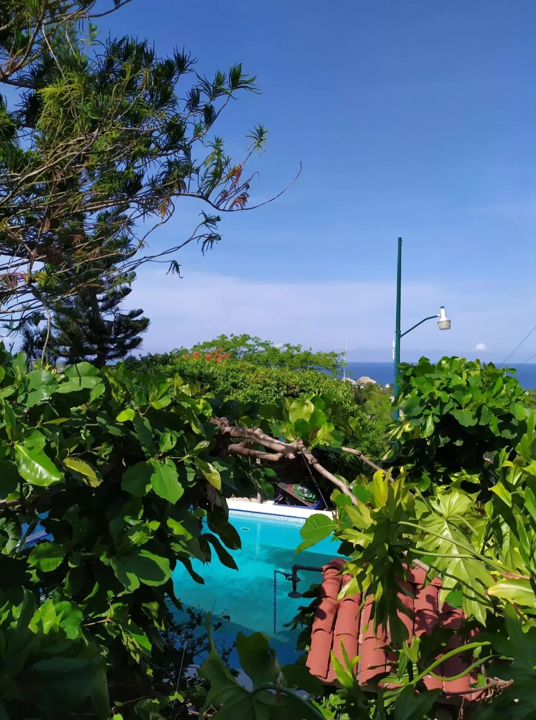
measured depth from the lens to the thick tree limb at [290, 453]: 3.60 m.
